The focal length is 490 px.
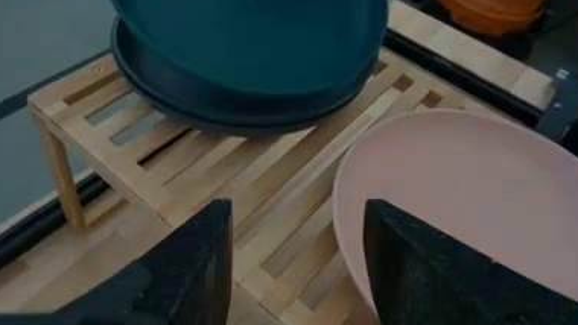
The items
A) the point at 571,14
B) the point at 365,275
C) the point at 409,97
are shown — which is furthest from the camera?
the point at 571,14

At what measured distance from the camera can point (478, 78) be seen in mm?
703

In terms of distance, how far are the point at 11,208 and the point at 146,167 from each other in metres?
1.249

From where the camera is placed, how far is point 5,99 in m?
1.618

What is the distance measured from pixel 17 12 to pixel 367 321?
2133mm

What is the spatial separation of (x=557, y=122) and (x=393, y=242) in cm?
62.2

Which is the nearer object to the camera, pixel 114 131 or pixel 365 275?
pixel 365 275

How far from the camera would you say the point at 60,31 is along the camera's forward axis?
1895 millimetres

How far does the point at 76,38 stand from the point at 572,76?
5.754ft

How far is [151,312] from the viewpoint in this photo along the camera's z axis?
61mm

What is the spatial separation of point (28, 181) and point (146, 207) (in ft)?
4.312

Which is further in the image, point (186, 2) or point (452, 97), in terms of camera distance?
point (452, 97)

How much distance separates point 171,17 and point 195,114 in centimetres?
7.9

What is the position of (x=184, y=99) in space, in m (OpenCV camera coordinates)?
(-0.066, -0.040, 0.306)

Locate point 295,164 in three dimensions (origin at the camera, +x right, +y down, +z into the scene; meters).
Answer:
(0.004, 0.001, 0.338)

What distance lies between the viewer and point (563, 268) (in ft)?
1.020

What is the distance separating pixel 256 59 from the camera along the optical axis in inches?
13.39

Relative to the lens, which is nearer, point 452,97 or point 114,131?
point 114,131

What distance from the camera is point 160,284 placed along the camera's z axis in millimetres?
67

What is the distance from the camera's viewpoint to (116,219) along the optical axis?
484mm

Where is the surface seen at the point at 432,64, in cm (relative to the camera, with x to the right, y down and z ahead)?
(20.6, -14.2, 71.4)

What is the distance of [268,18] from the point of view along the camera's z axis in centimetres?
35.9

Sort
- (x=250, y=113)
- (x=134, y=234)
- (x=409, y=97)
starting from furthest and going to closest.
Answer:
1. (x=134, y=234)
2. (x=409, y=97)
3. (x=250, y=113)
